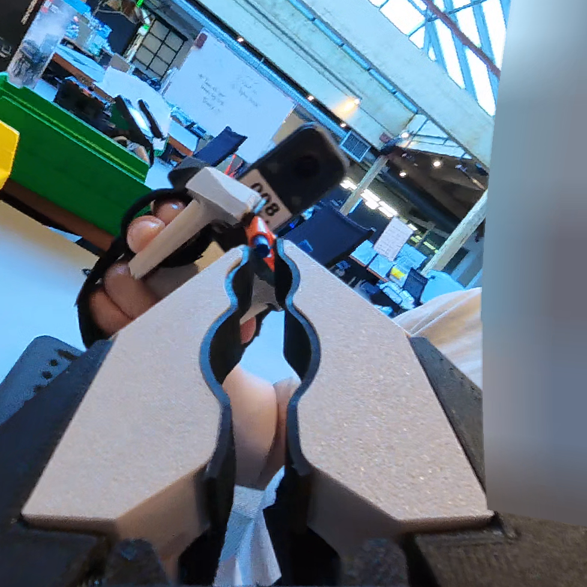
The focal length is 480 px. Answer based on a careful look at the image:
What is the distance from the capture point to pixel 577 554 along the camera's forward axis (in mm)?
62

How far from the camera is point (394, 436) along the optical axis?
0.250ft

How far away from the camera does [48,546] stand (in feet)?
0.197

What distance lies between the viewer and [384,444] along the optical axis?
0.075 m

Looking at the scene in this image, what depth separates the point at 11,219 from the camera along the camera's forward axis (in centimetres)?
63.5

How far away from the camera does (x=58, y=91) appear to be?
3.541 feet

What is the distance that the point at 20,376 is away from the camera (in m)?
0.365

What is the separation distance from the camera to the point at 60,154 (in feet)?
2.227

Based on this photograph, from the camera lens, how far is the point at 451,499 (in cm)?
6.8

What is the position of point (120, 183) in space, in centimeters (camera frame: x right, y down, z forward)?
(-26.5, -16.9, 72.0)
